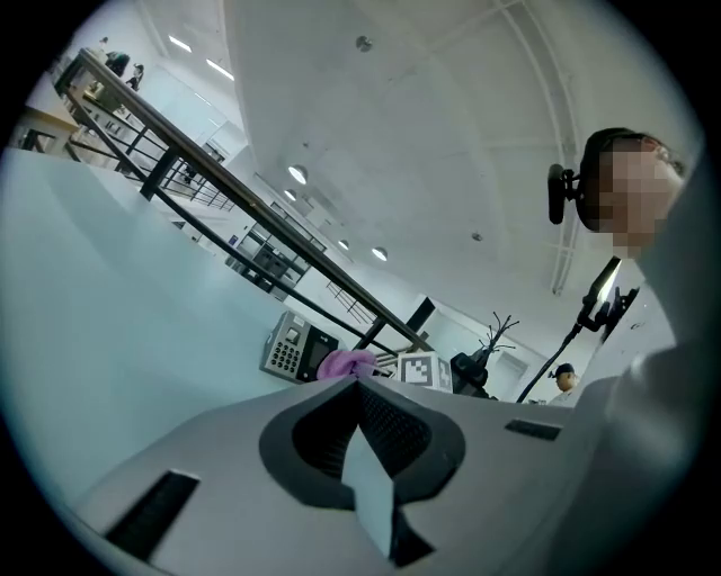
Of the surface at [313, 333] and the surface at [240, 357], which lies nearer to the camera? the surface at [240, 357]
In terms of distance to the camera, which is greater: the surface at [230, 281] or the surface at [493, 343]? the surface at [493, 343]
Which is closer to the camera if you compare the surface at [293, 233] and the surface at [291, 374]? the surface at [291, 374]
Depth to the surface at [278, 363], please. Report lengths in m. 0.280 m
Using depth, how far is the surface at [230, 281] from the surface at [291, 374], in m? 0.374 m
